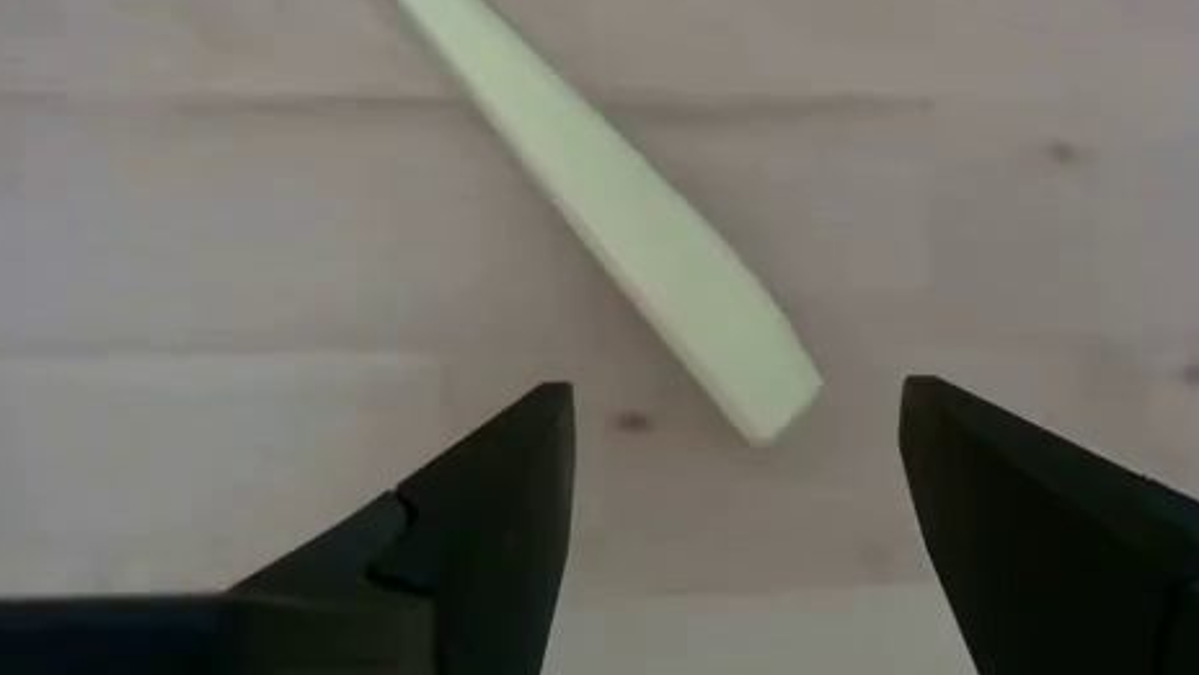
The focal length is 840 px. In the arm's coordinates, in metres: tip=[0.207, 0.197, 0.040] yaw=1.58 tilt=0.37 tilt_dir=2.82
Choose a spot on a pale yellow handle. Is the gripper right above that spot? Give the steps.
Pale yellow handle: pixel (706, 303)
Going straight down, the gripper lands at: (685, 370)
Gap right in the picture ~ 0.004 m
Gap up in the picture ~ 0.012 m
Picture right, in the arm's axes = (cos(yaw), sin(yaw)) = (cos(1.58), sin(1.58)) = (-0.009, 1.000)
Picture up, in the arm's axes = (-sin(yaw), cos(yaw)) = (-1.000, -0.009)
Move = gap right * picture right + gap up * picture up = 0.004 * (-0.009, 1.000) + 0.012 * (-1.000, -0.009) = (-0.012, 0.004) m
Goal = tip + move = (0.207, 0.197) + (-0.012, 0.004) = (0.195, 0.201) m
Length of the move = sqrt((-0.012)**2 + 0.004**2) = 0.013 m
Lined up (within 0.02 m)? 0.013 < 0.02, so yes
